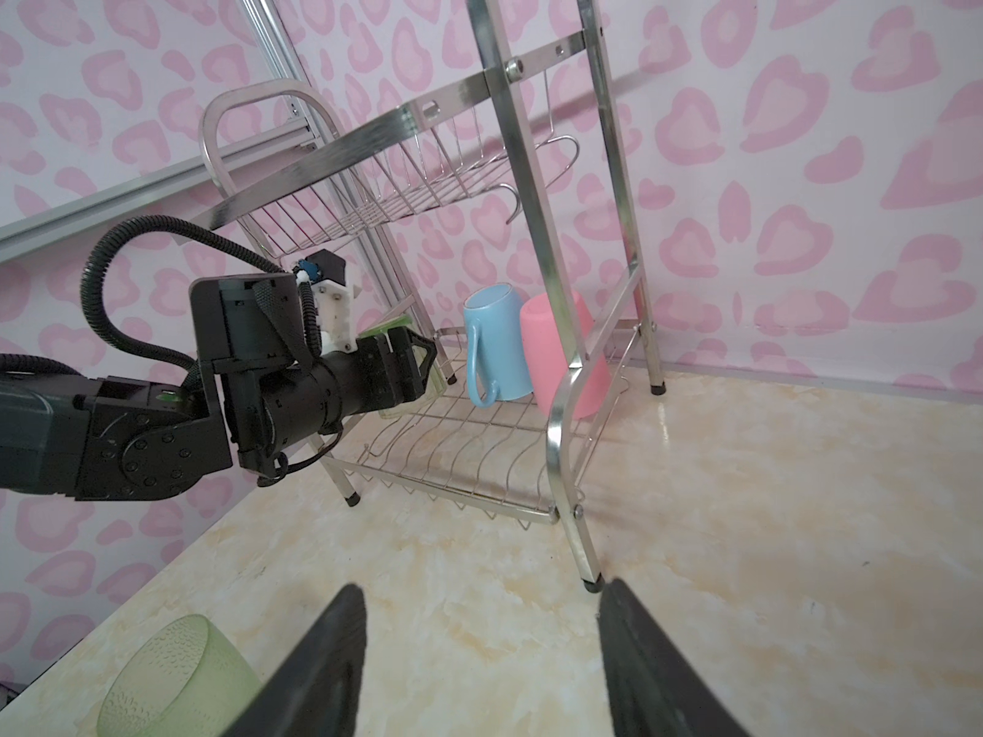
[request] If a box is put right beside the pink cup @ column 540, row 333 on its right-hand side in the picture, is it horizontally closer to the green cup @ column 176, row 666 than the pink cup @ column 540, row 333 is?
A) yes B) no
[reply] B
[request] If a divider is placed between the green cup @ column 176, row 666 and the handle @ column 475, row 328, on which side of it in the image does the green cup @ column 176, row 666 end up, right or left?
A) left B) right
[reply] A
